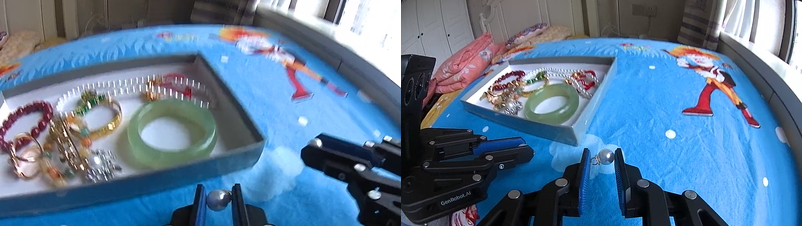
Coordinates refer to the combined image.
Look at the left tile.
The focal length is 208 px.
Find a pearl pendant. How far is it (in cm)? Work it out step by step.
Pixel: (215, 199)
Edges: (218, 189), (218, 211)
Size in pixels = 211 - 189 = 22 px
Physical size ≈ 1.3 cm
Distance from the camera = focal length · physical size / size in pixels = 208 · 1.3 / 22 = 12.3 cm
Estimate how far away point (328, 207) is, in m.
0.16
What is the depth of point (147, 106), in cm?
17.9
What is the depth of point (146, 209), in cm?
13.7
